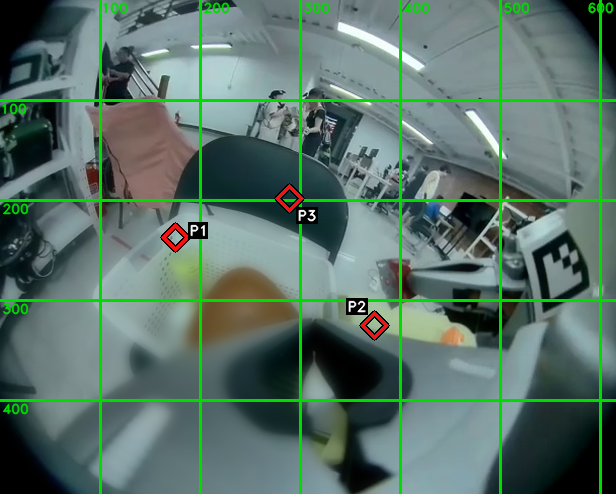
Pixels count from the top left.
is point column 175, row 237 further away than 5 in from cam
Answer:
yes
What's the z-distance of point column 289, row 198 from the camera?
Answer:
around 13.6 in
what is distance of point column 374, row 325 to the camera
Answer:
around 18.4 in
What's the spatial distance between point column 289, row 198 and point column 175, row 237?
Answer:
around 9.7 in
